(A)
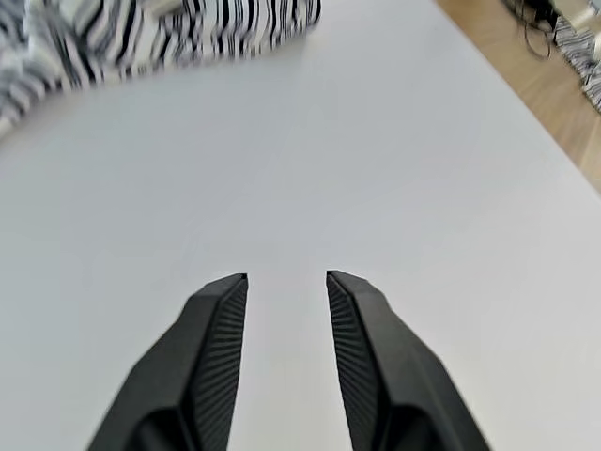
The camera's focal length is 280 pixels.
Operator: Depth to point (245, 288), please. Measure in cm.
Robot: 9.7 centimeters.
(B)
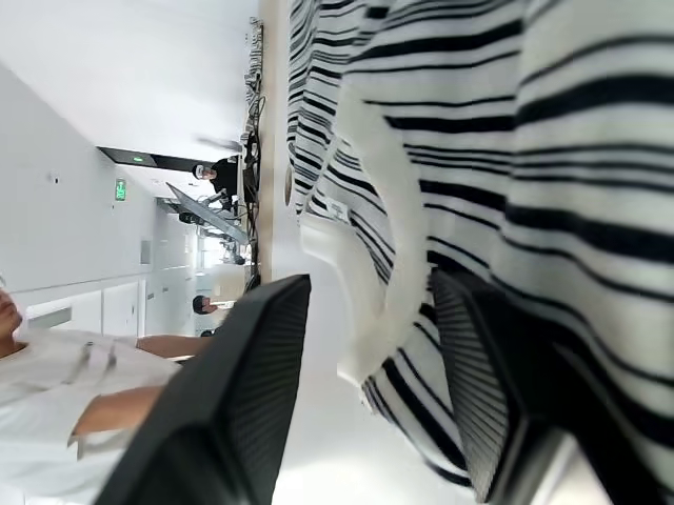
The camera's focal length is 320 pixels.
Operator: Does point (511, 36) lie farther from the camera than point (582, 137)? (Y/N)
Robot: Y.
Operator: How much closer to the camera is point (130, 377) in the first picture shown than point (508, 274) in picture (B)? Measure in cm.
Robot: 2.5 centimeters.
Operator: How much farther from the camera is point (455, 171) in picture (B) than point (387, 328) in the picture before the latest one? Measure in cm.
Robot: 3.9 centimeters.
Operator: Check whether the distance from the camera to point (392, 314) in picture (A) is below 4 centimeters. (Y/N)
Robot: N.
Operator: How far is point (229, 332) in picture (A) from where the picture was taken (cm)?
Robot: 7.7 centimeters.
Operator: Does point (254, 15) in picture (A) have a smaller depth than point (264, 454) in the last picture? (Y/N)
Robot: N.
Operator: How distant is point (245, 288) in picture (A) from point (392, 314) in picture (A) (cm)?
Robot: 4.9 centimeters.
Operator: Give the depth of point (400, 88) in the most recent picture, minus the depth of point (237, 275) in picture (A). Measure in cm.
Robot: 2.5 centimeters.
